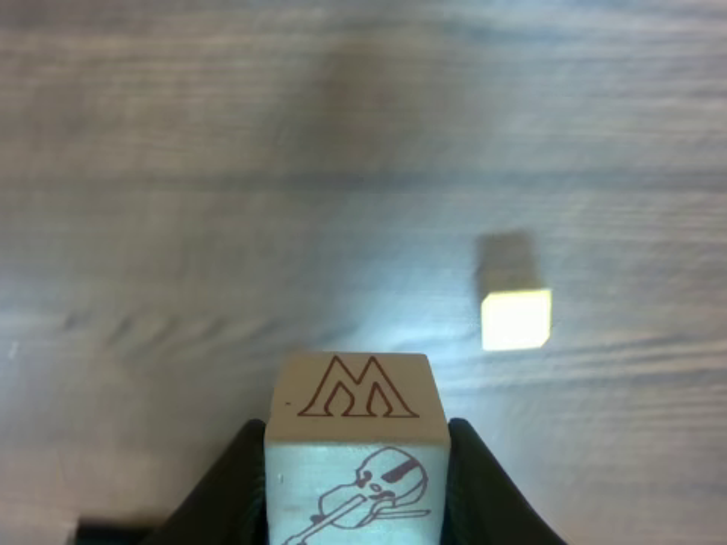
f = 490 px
estimated depth of the surface at (726, 282)	25.3 centimeters
closer: the surface at (588, 380) or the surface at (312, 513)	the surface at (312, 513)
3D distance between the surface at (588, 380) and the surface at (500, 252)	10.0 centimeters
the surface at (500, 252) z distance from camera	25.8 centimeters
more distant of the surface at (364, 87) / the surface at (552, 380)	the surface at (552, 380)
